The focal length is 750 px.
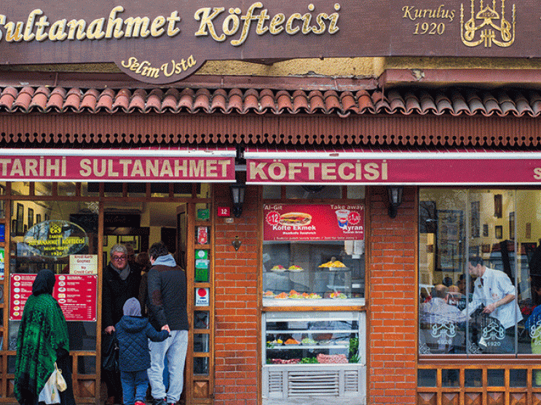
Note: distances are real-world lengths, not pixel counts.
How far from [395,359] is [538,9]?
4.63m

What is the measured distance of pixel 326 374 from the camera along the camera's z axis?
955cm

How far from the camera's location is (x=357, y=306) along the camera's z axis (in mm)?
9556

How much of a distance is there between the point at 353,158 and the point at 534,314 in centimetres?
327

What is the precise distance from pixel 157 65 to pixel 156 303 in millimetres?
2879

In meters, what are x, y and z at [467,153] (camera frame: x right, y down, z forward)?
(2.34, -0.59, 8.89)

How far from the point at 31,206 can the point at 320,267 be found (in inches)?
148

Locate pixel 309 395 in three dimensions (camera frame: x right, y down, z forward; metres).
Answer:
(0.50, 2.45, 9.54)

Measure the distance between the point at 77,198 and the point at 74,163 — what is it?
0.95 m

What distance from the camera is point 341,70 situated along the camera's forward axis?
32.2 ft

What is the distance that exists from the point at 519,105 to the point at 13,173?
6.07 meters

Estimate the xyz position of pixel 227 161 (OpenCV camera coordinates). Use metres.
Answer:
(-0.50, -0.48, 8.87)

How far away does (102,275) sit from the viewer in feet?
31.9

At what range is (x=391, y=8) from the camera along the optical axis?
897cm

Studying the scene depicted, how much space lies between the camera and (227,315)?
9.50m

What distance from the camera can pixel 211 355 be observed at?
9.53 meters

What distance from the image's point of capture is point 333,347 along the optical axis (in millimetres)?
9640

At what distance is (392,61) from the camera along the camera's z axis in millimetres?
9154
